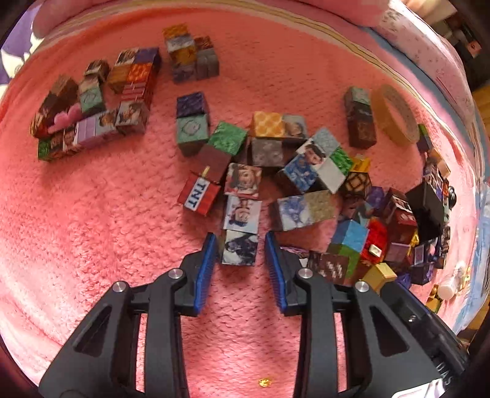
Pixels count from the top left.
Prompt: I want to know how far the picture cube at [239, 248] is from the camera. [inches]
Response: 4.1 in

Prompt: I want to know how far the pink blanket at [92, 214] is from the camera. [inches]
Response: 4.4 in

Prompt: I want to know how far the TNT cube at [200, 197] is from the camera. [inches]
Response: 4.2 in

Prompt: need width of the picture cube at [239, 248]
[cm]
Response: 1.9 cm

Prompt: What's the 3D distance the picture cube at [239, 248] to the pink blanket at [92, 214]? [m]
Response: 0.115 m

